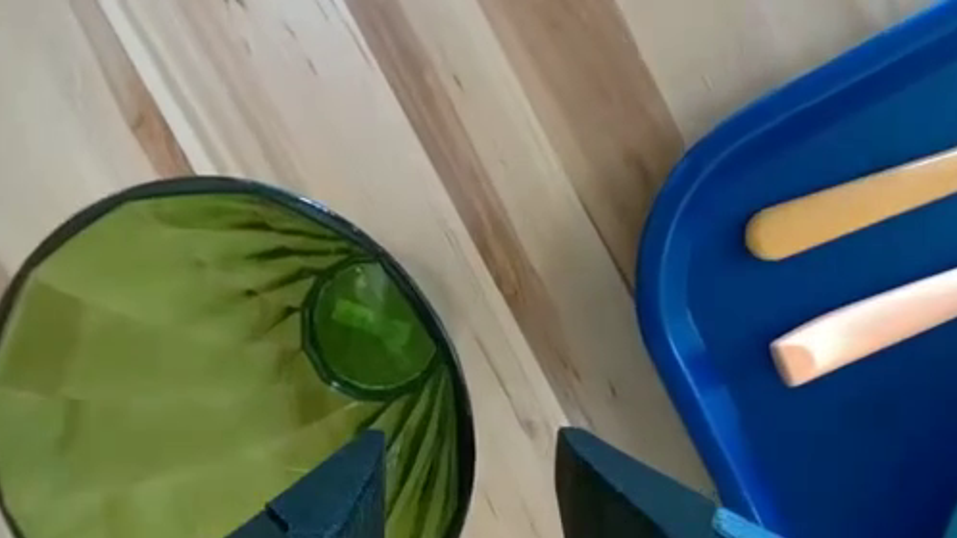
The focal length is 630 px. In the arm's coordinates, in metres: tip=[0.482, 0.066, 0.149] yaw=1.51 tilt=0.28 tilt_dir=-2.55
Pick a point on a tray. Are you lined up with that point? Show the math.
Tray: pixel (844, 458)
Where the gripper would land: (509, 343)
Error right in the image ≈ 0.133 m
Error up in the image ≈ -0.044 m
Image right, in the arm's axes = (cos(yaw), sin(yaw)) = (cos(1.51), sin(1.51)) = (0.061, 0.998)
Image up, in the arm's axes = (-sin(yaw), cos(yaw)) = (-0.998, 0.061)
Move = error right × image right + error up × image up = 0.133 × (0.061, 0.998) + (-0.044) × (-0.998, 0.061) = (0.052, 0.130) m
New position = tip + move = (0.482, 0.066) + (0.052, 0.130) = (0.534, 0.196) m
Distance to move = √(0.052² + 0.130²) = 0.140 m
Lined up (within 0.02 m)? 0.140 ≥ 0.02, so no
